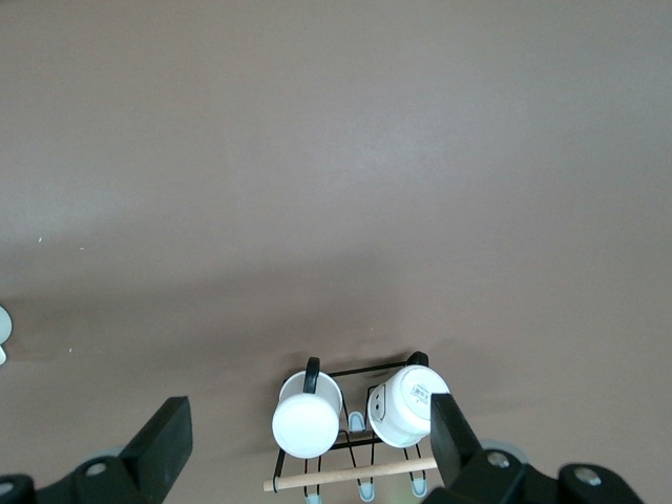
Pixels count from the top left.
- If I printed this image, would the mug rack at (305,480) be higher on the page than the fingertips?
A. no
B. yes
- A. no
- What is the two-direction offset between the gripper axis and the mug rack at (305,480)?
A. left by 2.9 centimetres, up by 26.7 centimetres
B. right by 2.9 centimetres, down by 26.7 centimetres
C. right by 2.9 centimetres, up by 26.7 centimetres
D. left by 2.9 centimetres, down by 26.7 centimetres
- D. left by 2.9 centimetres, down by 26.7 centimetres
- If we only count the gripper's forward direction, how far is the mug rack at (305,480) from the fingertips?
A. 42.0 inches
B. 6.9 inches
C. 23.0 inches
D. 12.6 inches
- D. 12.6 inches
